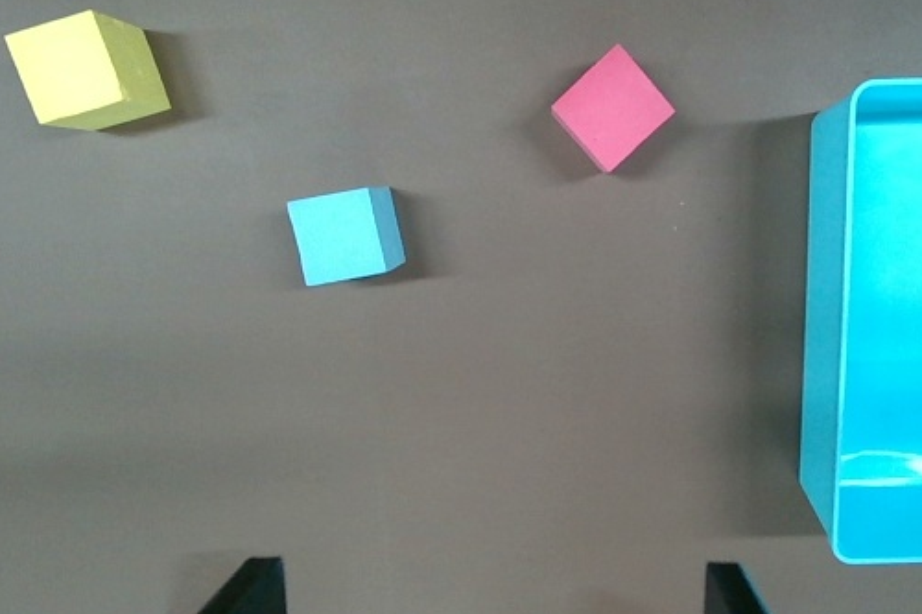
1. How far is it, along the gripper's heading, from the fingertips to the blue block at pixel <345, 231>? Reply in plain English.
32.8cm along the approach axis.
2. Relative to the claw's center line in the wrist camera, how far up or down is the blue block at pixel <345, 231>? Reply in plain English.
Offset is 8.1cm up.
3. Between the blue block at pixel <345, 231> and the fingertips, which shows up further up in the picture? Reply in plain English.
The blue block at pixel <345, 231> is further up in the picture.
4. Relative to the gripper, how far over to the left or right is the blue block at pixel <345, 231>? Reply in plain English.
I'd say 12.2cm left.
